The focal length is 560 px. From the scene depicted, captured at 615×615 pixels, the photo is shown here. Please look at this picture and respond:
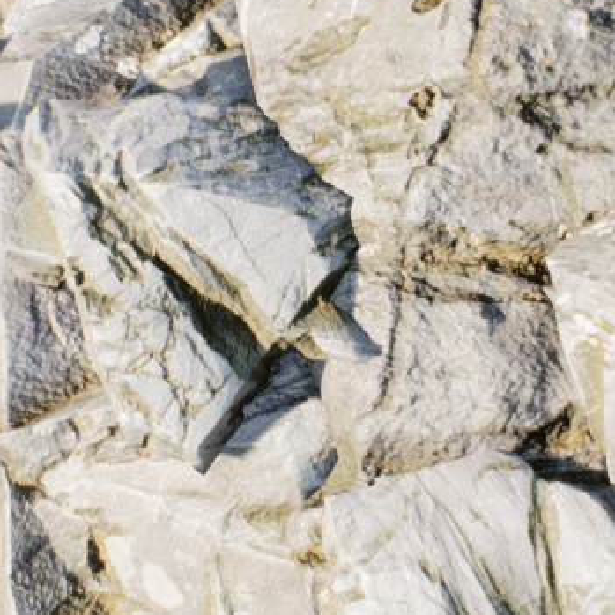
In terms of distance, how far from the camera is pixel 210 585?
31.0ft

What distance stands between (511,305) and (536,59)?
3.41 metres

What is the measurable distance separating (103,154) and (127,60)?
281 centimetres

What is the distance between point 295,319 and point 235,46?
516 cm

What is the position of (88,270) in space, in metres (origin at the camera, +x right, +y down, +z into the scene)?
(-3.43, -0.60, 8.50)

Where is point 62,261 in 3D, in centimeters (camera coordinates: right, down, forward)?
(-402, -76, 883)

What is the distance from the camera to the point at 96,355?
9087mm

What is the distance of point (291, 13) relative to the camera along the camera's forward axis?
898 centimetres

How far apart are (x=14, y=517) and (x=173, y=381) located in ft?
14.1

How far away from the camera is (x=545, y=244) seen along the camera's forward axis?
807cm

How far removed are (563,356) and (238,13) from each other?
7722 millimetres

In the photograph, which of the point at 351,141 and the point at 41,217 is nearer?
the point at 351,141

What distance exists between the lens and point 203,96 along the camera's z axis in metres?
9.52

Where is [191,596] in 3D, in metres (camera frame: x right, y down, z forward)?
(-1.94, 4.66, 9.53)

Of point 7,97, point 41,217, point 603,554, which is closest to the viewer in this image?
point 603,554

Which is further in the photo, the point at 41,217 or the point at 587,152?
the point at 41,217

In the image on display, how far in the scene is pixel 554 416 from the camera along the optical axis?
8.15m

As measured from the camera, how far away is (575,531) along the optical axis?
7.82 m

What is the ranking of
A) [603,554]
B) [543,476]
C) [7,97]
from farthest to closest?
[7,97] > [543,476] > [603,554]

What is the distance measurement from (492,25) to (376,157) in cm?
236

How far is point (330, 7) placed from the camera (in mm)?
8677

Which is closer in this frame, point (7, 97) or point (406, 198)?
point (406, 198)

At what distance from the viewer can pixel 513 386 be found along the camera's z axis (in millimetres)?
8195
